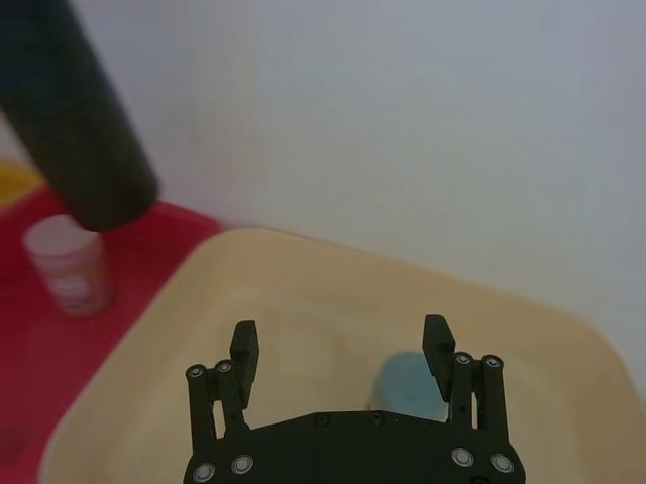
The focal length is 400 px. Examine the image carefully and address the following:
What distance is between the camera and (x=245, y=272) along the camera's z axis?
382 millimetres

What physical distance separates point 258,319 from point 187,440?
0.122 m

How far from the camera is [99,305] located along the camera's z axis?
350 mm

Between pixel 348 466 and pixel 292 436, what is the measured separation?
0.018 metres

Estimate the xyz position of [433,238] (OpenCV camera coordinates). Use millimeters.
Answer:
(95, -3, 334)

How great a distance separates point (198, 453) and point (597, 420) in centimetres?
32.8

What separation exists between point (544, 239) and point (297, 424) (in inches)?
10.76

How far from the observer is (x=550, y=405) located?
34.9 cm

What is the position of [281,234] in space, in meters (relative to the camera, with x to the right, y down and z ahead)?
(-0.036, -0.007, 0.359)

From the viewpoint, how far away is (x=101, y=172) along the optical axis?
17.7 cm

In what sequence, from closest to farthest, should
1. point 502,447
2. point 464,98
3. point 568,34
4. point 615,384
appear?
1. point 502,447
2. point 568,34
3. point 464,98
4. point 615,384

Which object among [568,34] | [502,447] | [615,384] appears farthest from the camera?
[615,384]

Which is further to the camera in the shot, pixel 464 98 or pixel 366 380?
pixel 366 380

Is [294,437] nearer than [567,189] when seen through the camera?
Yes

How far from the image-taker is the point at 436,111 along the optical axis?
0.272 m

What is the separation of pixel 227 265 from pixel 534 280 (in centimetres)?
26.9

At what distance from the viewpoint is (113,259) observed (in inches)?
15.92

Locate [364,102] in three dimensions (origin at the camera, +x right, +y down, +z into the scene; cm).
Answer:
(3.1, -9.9, 28.1)

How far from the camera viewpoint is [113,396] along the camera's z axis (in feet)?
0.817

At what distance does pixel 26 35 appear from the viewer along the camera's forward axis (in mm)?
140

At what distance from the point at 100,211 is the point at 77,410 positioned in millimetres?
117

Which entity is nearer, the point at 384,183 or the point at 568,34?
the point at 568,34

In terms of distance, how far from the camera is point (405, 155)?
297mm
